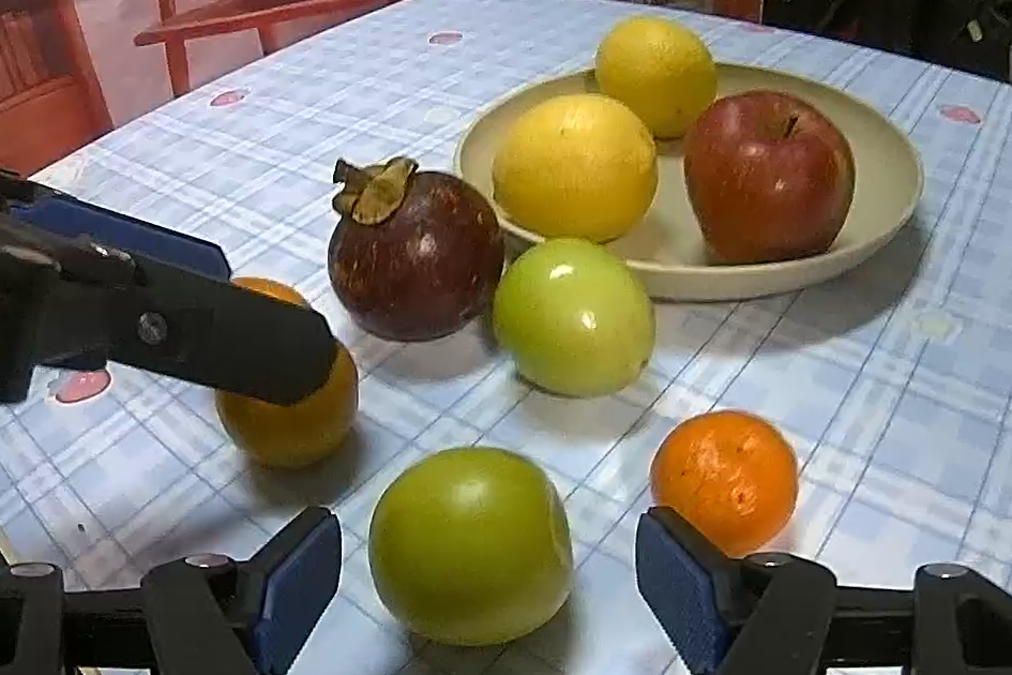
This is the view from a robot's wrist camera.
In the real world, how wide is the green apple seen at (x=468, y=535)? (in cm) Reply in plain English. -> A grasp on the green apple seen at (x=468, y=535) requires a jaw opening of about 4.2 cm.
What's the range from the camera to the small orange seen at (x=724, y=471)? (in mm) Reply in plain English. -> The camera is separated from the small orange seen at (x=724, y=471) by 177 mm.
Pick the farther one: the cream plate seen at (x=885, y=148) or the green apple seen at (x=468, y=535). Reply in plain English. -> Of the cream plate seen at (x=885, y=148) and the green apple seen at (x=468, y=535), the more distant from the viewpoint is the cream plate.
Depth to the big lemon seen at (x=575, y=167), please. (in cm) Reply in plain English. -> In camera coordinates, the big lemon seen at (x=575, y=167) has a depth of 27.1 cm.
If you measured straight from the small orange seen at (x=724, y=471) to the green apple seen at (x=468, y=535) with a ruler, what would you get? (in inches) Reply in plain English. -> Taking depth into account, the small orange seen at (x=724, y=471) and the green apple seen at (x=468, y=535) are 2.5 in apart.
